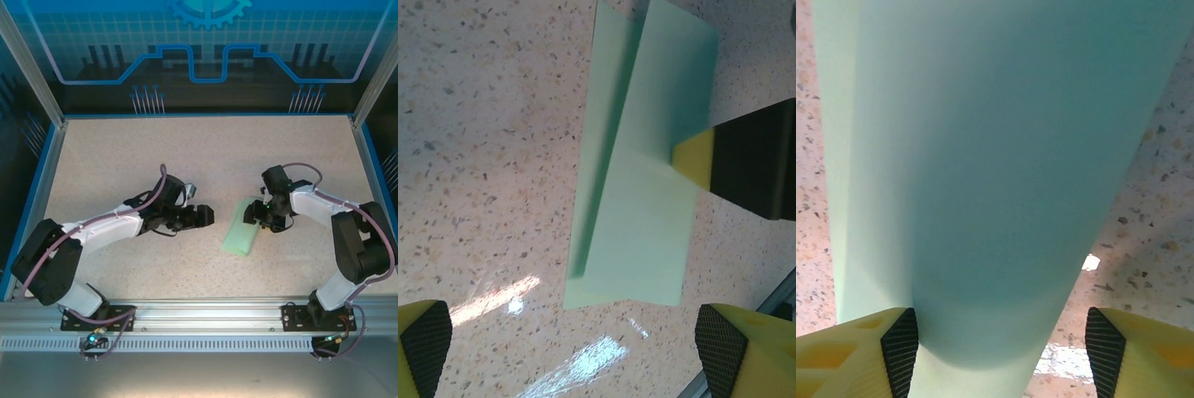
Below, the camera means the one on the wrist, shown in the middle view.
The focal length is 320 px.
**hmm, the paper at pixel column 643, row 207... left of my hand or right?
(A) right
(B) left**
A

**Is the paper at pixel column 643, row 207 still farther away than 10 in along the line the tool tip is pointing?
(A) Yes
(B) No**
B

